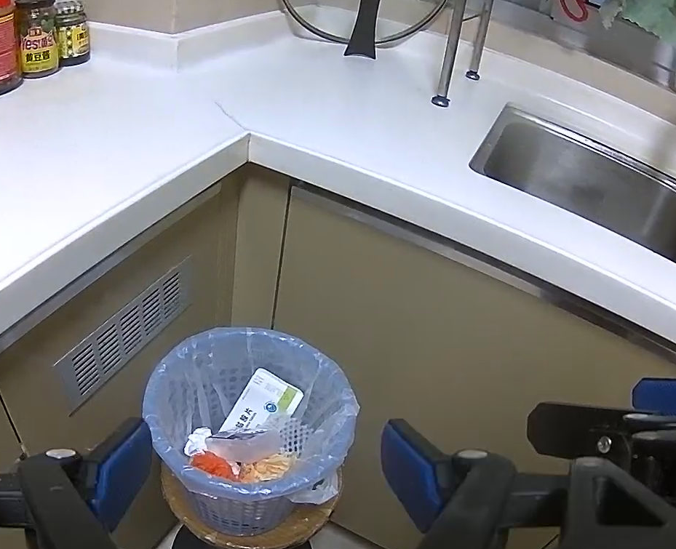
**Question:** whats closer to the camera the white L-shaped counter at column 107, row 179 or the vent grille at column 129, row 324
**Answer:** The white L-shaped counter, I think.

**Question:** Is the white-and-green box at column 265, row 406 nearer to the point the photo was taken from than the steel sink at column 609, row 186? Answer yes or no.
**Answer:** yes

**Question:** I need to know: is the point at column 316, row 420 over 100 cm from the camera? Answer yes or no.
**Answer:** no

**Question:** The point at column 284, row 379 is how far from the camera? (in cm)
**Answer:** About 70.8 cm.

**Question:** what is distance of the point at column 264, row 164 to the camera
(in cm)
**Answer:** 62.4 cm or so.

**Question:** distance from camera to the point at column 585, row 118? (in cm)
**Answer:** 95.0 cm, roughly.

